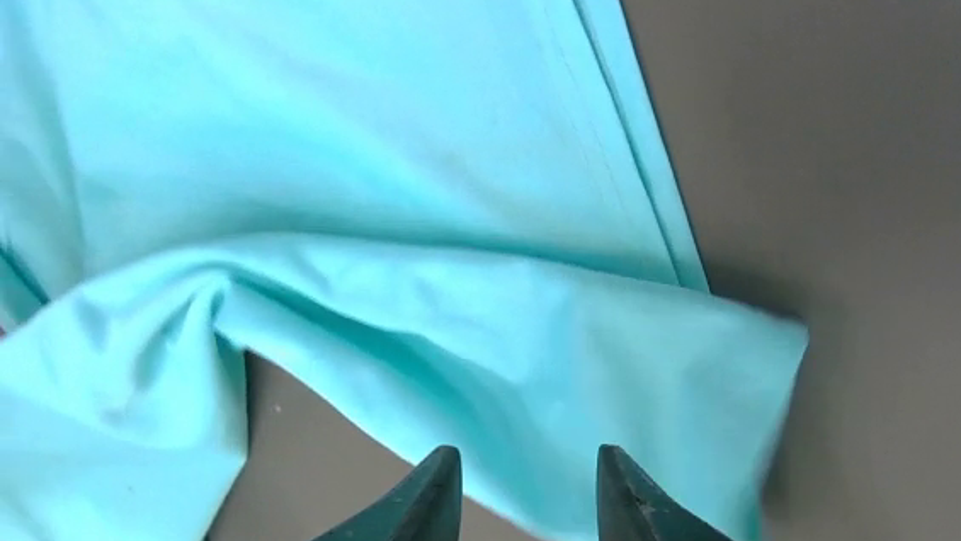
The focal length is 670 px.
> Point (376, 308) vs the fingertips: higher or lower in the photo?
higher
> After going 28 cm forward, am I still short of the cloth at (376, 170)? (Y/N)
N
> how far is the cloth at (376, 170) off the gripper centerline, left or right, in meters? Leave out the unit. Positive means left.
0.059
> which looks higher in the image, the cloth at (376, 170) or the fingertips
the cloth at (376, 170)
